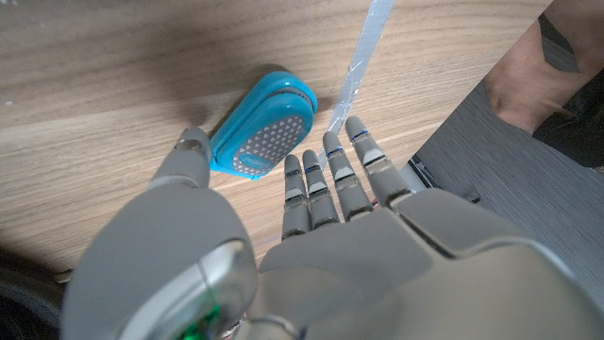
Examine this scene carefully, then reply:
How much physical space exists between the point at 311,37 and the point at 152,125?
11.7 centimetres

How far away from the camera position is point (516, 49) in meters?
0.626

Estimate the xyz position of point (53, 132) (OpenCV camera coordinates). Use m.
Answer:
(-0.137, -0.022, 0.118)

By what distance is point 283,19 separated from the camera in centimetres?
12.1

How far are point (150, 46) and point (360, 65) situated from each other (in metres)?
0.143

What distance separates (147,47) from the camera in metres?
0.106

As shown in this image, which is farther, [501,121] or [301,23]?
[501,121]

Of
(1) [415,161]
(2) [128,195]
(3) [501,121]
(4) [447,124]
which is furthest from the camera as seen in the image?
(1) [415,161]

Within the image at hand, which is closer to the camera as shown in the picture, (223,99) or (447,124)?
(223,99)

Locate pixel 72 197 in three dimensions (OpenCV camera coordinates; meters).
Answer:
(-0.169, 0.015, 0.158)

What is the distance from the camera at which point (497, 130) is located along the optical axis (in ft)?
3.766

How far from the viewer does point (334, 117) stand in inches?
8.22

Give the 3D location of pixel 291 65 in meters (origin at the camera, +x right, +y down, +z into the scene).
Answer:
(-0.004, -0.070, 0.146)

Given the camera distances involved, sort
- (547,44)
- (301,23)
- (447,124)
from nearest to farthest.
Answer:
1. (301,23)
2. (547,44)
3. (447,124)

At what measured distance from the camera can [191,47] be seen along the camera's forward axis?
113 mm

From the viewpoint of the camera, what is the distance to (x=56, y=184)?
144mm

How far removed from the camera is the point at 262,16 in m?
0.115

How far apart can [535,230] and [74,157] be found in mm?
1778

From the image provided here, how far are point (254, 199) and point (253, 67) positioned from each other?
6.74 inches

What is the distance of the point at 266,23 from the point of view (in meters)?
0.119

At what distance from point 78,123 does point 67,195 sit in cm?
7.1

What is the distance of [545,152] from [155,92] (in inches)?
61.19

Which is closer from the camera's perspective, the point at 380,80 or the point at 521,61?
the point at 380,80
